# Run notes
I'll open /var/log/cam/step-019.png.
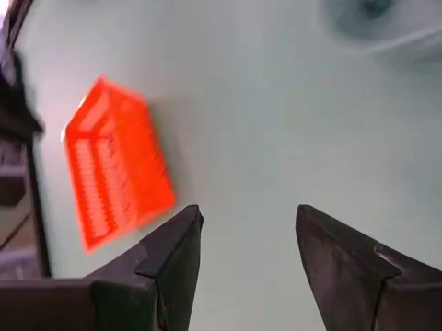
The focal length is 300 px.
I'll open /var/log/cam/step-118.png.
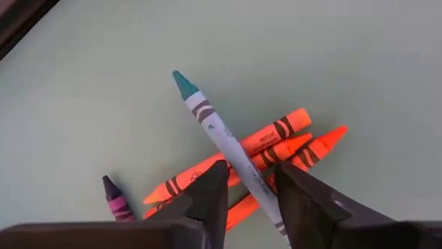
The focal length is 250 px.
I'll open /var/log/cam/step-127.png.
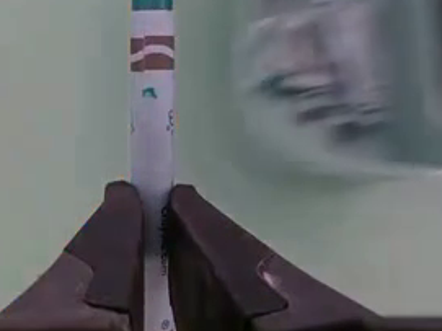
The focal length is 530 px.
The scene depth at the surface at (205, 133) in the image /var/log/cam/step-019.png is 10.7 in.
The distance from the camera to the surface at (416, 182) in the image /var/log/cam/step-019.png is 6.4 in.
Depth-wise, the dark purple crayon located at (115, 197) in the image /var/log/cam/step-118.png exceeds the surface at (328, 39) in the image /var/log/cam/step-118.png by 1.0 in.
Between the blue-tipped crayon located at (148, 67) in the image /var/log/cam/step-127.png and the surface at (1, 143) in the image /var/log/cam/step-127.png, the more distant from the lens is the surface at (1, 143) in the image /var/log/cam/step-127.png.
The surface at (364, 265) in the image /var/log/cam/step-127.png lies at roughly 11.1 in from the camera.
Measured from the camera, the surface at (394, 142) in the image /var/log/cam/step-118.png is 4.1 in away.
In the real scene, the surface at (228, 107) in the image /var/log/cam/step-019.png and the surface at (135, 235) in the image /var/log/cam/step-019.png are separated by 7.7 in, point to point.
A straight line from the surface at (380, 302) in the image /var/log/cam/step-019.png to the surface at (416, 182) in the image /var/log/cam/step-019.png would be 5.1 in long.
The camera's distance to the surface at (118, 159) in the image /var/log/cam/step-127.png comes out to 10.0 in.
